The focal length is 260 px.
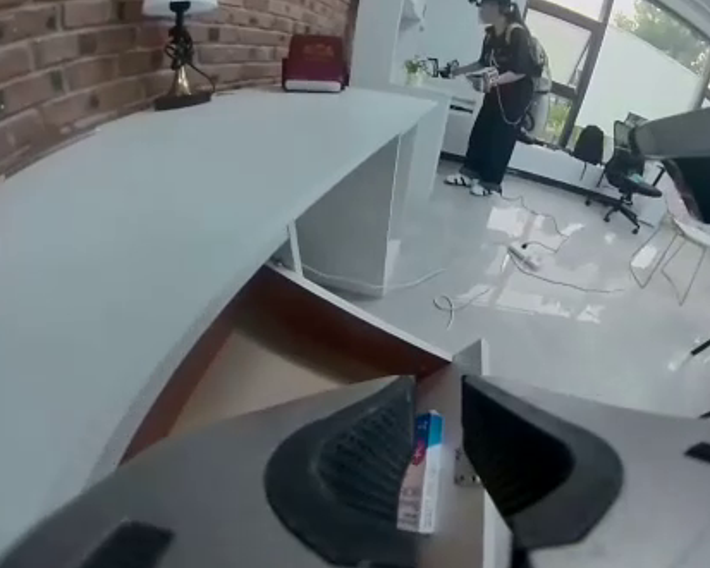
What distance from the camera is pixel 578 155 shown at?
1.926 meters

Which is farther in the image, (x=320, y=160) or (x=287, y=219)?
(x=320, y=160)

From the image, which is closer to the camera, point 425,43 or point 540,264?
point 540,264

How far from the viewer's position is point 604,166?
1.817m

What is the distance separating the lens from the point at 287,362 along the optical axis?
332mm

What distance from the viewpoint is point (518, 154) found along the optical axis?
7.040ft

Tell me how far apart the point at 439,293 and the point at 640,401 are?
39.06 inches

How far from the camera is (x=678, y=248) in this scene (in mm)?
1189

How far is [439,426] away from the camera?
0.906 ft

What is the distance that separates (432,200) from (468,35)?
1.740m

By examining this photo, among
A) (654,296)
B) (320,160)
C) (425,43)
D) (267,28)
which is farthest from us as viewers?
(425,43)

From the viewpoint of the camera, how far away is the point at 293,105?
45.2cm

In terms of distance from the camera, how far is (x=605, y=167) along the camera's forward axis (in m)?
1.658

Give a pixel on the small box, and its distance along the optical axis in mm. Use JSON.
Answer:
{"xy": [422, 474], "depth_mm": 244}

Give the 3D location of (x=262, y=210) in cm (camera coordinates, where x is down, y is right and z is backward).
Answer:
(-4.2, -5.7, -15.6)

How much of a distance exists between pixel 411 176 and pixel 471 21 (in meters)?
1.798

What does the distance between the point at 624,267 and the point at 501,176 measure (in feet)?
4.189

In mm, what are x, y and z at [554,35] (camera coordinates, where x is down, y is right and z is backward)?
(-2557, 1839, -1337)
